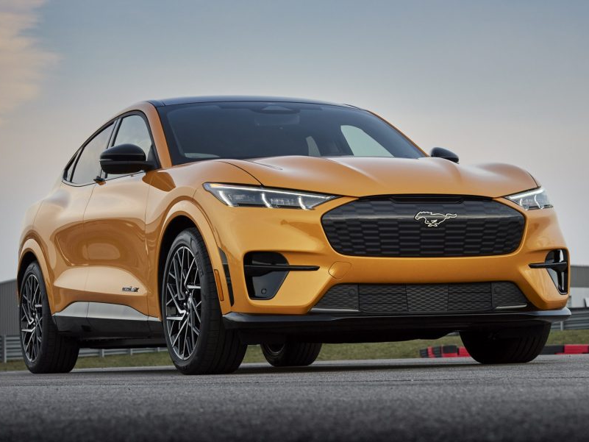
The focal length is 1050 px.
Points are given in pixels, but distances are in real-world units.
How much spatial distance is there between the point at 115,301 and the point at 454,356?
1368 centimetres

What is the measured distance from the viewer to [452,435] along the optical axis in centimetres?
237

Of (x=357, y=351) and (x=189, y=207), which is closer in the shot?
(x=189, y=207)

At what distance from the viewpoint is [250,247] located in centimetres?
583

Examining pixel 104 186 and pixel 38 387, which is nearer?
pixel 38 387

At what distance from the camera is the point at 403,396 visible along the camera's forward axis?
349cm

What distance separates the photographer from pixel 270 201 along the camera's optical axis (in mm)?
5922

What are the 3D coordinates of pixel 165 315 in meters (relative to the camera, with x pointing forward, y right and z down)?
(6.58, -0.80, 0.59)

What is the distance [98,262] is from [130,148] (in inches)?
39.6

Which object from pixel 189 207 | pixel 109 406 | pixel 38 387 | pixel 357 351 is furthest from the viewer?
pixel 357 351

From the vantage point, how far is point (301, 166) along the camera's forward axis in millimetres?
6211

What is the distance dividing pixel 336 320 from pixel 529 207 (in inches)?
57.1

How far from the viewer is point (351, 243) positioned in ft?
19.4

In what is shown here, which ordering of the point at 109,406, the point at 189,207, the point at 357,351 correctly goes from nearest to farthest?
the point at 109,406, the point at 189,207, the point at 357,351

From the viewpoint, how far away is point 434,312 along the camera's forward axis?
237 inches

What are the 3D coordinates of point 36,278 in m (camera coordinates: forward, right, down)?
(8.69, -2.13, 0.47)

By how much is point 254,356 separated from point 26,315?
2239 centimetres

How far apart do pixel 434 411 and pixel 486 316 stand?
3344mm

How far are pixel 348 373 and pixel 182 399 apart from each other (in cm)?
237

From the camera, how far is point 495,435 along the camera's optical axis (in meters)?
2.36

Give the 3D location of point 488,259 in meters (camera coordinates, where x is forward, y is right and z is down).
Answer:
(6.12, 1.13, 0.22)

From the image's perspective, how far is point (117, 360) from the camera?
1306 inches

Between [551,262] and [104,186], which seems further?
[104,186]
